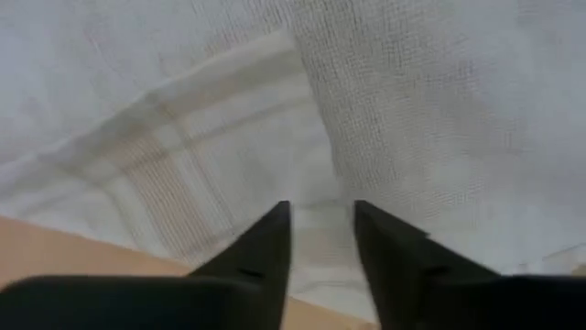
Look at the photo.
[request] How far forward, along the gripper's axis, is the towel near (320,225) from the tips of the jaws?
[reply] The approach-axis offset between the TCP and the towel near (320,225) is 18 millimeters.
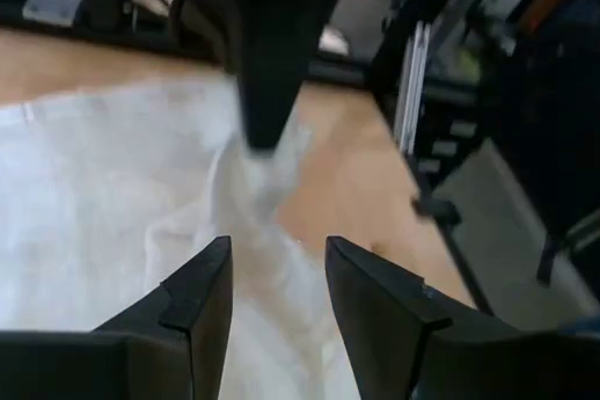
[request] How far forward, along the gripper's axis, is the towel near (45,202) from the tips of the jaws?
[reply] The approach-axis offset between the TCP and the towel near (45,202) is 170 millimeters.
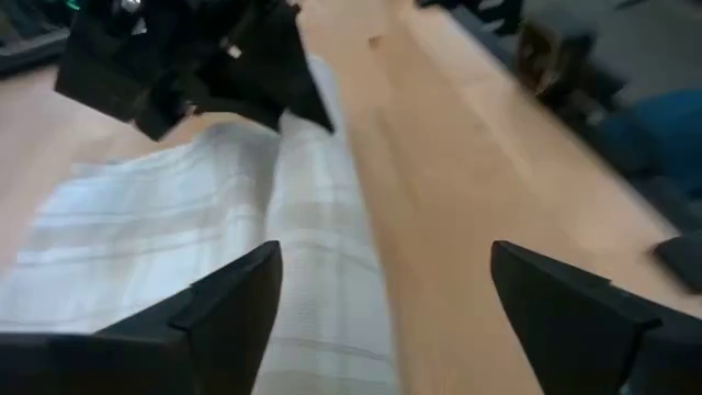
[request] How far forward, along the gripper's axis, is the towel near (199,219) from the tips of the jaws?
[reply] The approach-axis offset between the TCP and the towel near (199,219) is 123 millimeters.
